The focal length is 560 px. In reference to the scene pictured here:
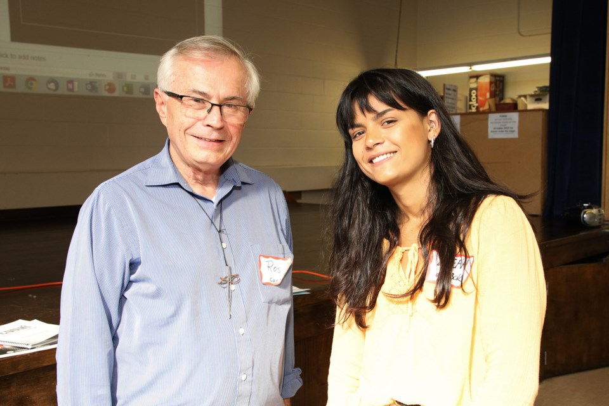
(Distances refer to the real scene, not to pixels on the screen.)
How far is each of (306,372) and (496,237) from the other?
121cm

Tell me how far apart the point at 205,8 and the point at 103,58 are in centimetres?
109

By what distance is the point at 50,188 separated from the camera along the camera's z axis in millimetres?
4230

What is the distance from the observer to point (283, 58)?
5652 millimetres

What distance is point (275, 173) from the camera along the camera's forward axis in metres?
5.53

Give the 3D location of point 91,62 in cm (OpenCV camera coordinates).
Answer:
(-165, -109, 432)

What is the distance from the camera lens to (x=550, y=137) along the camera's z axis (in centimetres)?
379

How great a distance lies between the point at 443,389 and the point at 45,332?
1.02 metres

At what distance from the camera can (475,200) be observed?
115cm

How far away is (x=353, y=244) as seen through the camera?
4.45 feet

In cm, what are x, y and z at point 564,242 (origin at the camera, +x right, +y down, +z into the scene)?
(137, 21, 295)

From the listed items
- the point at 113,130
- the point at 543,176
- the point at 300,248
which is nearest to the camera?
the point at 300,248

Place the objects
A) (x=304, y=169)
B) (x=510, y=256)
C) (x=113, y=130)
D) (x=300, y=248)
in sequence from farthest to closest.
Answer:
(x=304, y=169), (x=113, y=130), (x=300, y=248), (x=510, y=256)

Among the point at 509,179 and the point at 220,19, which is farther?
the point at 220,19

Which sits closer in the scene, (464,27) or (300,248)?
(300,248)

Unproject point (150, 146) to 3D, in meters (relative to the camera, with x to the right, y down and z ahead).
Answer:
(-1.31, -0.48, 4.76)

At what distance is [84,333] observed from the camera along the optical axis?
1.05 metres

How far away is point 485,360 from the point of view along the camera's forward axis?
42.3 inches

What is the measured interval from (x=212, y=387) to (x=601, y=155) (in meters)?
3.35

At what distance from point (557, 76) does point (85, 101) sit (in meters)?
3.49

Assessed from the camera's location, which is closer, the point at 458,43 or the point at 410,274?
the point at 410,274

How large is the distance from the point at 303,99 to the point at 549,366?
12.3ft

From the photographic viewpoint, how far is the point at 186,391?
1115 mm
